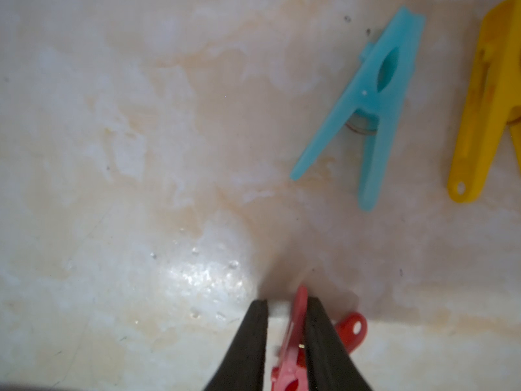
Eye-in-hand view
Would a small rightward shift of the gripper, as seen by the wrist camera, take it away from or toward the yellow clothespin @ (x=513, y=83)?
toward
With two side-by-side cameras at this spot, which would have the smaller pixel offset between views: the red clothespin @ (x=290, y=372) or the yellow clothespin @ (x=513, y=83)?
the red clothespin
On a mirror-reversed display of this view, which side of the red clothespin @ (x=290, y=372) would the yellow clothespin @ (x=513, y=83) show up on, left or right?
left
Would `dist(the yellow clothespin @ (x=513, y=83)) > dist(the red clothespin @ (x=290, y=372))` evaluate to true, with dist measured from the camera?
no
